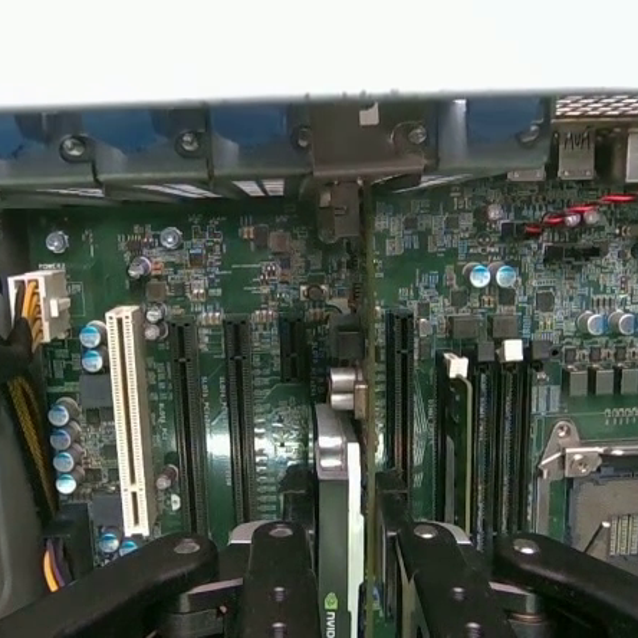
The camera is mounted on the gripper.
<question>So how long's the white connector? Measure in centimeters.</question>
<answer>8.7 centimetres</answer>
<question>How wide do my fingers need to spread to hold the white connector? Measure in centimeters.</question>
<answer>1.4 centimetres</answer>
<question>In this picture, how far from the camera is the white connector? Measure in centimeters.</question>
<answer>20.7 centimetres</answer>
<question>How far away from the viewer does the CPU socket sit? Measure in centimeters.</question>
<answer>23.1 centimetres</answer>
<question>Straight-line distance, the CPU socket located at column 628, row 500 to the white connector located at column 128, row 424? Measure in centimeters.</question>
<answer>20.3 centimetres</answer>
